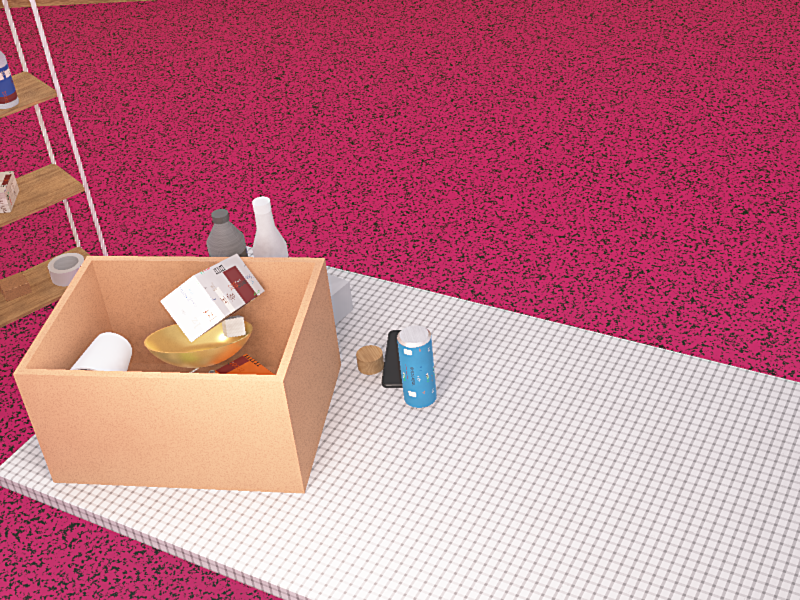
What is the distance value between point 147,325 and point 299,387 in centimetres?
39.7

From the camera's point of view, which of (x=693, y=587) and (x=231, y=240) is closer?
(x=693, y=587)

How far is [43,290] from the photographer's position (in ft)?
11.481

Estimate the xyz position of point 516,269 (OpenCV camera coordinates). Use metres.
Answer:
(0.341, -0.089, 3.387)

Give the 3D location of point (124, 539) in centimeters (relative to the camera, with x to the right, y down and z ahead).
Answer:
(-63.4, 55.1, 266.2)

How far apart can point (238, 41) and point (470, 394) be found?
3380 millimetres

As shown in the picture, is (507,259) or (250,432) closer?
(250,432)

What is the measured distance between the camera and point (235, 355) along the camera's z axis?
1.967 meters

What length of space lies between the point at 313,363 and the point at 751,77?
2.985m

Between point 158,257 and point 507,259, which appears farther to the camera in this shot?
point 507,259

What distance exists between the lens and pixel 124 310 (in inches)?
76.45

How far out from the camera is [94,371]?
165.0 cm

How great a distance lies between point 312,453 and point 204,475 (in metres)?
0.166

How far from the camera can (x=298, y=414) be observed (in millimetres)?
1682

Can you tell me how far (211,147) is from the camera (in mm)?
4163

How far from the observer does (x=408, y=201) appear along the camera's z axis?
12.289ft

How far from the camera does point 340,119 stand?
167.32 inches
